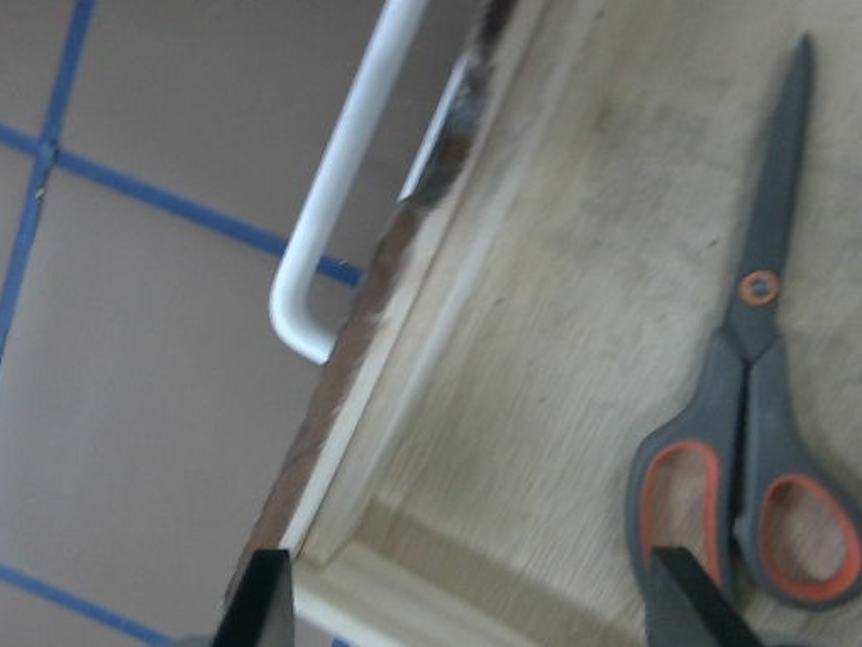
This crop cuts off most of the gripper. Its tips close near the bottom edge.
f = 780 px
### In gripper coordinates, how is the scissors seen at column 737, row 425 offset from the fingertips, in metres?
0.094 to the right, then 0.025 up, then 0.094 forward

